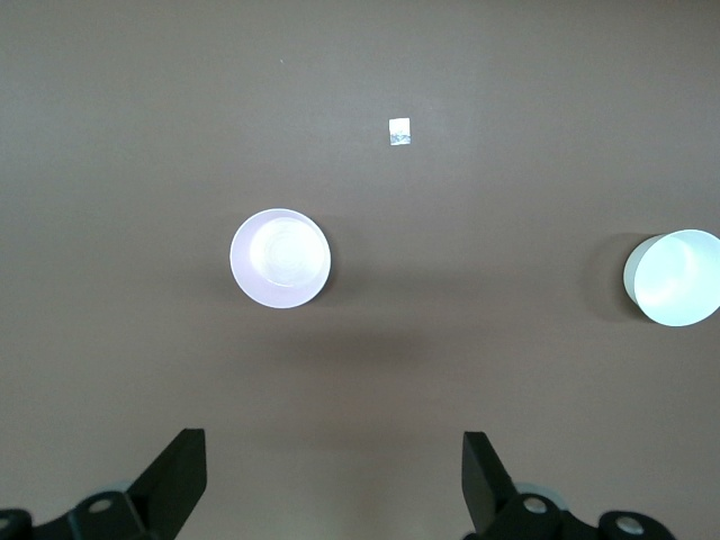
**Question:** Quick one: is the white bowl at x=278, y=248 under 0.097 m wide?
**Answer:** No

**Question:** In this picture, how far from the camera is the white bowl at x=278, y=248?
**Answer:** Around 55.1 cm

